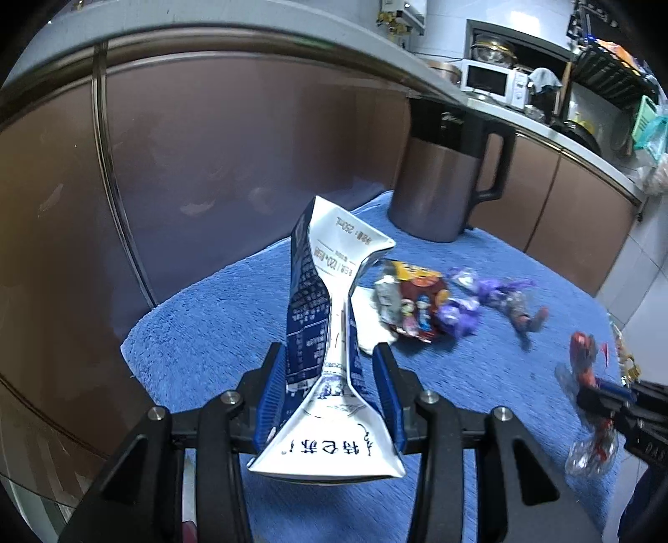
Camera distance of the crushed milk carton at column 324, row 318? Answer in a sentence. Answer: The range from the camera to the crushed milk carton at column 324, row 318 is 10.4 cm.
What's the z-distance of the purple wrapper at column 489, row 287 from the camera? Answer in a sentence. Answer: In this image, the depth of the purple wrapper at column 489, row 287 is roughly 28.9 cm.
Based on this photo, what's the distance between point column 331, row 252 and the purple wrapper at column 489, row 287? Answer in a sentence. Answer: In the real scene, point column 331, row 252 and the purple wrapper at column 489, row 287 are separated by 27.0 cm, point to point.
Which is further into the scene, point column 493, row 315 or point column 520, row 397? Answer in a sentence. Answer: For point column 493, row 315 versus point column 520, row 397, the deeper object is point column 493, row 315.
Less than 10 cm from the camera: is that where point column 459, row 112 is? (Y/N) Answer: N
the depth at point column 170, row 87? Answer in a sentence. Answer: Seen from the camera, point column 170, row 87 lies at a depth of 14.8 cm.
